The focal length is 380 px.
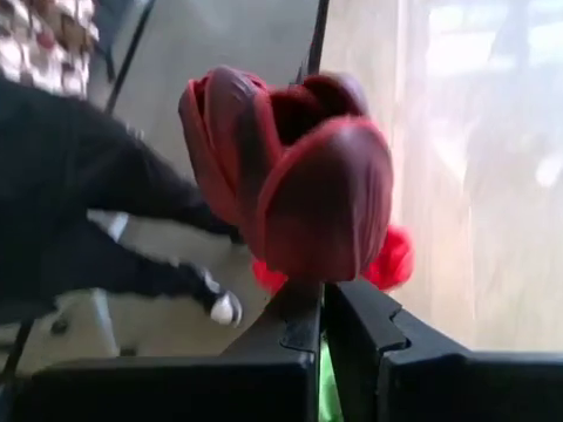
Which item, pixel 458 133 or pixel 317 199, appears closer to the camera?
pixel 317 199

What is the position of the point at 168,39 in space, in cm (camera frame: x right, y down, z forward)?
(-67.4, -102.6, 227.7)

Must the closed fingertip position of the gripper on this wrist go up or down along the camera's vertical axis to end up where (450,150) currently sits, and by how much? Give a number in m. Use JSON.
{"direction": "up", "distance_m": 0.097}

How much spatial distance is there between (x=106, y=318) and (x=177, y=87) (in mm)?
1224

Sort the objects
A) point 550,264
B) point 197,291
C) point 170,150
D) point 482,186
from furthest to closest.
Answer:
1. point 170,150
2. point 197,291
3. point 482,186
4. point 550,264

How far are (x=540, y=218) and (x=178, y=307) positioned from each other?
1.376 m

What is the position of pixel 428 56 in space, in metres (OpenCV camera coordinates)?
(0.217, -0.228, 0.552)

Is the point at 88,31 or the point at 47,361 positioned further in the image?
the point at 88,31

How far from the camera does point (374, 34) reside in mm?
605

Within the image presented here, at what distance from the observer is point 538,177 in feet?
1.424

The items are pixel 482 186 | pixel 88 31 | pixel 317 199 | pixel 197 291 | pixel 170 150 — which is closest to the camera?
pixel 317 199

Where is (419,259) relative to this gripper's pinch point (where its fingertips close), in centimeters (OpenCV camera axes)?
(15.0, 3.9, 33.8)

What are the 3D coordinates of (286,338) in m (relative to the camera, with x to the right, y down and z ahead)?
(0.001, 0.021, 0.063)

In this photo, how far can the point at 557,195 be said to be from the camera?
420 mm

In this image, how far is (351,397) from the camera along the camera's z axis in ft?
0.250

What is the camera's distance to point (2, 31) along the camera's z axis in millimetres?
1858

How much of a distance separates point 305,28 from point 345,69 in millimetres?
1479

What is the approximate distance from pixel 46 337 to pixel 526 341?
1.931 m

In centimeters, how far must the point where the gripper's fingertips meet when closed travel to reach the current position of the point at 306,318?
4.0

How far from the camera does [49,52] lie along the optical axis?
6.736ft

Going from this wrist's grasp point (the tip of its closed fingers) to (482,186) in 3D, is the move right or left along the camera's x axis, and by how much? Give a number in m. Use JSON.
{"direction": "right", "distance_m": 0.231}

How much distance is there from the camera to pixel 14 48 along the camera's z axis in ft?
6.259

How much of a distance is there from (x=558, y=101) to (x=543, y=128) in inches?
1.70

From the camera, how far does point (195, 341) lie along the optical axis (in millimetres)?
1452

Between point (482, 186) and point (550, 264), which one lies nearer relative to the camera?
point (550, 264)

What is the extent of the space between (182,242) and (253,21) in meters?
1.265

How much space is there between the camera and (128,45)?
239.6 cm
